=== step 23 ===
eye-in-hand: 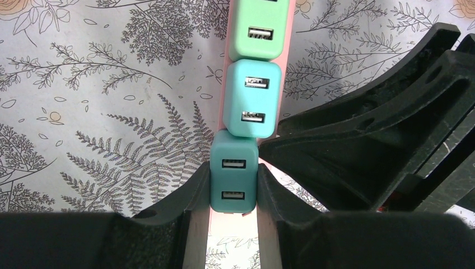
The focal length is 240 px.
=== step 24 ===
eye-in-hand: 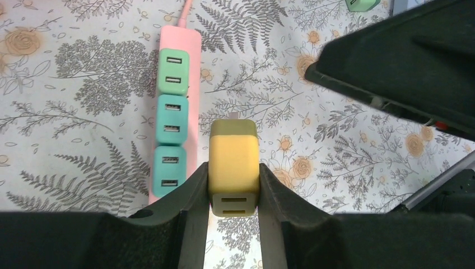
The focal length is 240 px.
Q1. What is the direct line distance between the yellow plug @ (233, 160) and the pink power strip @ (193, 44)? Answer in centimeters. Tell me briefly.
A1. 18.6 cm or so.

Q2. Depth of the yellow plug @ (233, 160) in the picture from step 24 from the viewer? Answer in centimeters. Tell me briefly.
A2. I'd say 12.2 cm.

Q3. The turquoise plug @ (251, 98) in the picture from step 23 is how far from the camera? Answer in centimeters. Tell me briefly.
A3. The depth is 12.4 cm.

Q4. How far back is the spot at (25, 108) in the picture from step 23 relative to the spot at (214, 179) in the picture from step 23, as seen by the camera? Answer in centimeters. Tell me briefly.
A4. The spot at (25, 108) in the picture from step 23 sits 5.5 cm further back.

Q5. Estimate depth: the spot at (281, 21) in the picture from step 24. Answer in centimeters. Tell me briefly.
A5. The camera is 34.4 cm from the spot at (281, 21) in the picture from step 24.

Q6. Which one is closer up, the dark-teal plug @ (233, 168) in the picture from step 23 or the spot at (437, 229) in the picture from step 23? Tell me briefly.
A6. The spot at (437, 229) in the picture from step 23 is nearer.

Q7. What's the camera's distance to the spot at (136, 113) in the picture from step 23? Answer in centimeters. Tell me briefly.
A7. Roughly 19.1 cm.

